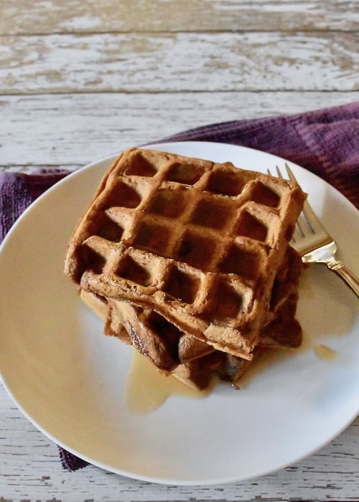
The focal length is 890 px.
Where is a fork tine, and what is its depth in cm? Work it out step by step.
Position in the image: (306, 207)
Edges: (286, 162), (318, 231)
Apparent span = √((318 − 286)² + (231 − 162)²) = 76 px
Actual span ≈ 4.6 cm
Distance = focal length × actual span ÷ apparent span = 890 × 4.6 ÷ 76 = 53.9 cm
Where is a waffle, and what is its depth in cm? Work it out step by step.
Position in the image: (188, 243)
Edges: (82, 217), (278, 269)
Apparent span = √((278 − 82)² + (269 − 217)²) = 203 px
Actual span ≈ 10.8 cm
Distance = focal length × actual span ÷ apparent span = 890 × 10.8 ÷ 203 = 47.3 cm
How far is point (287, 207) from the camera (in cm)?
48.5
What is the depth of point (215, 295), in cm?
45.0
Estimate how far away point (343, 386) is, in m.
0.482
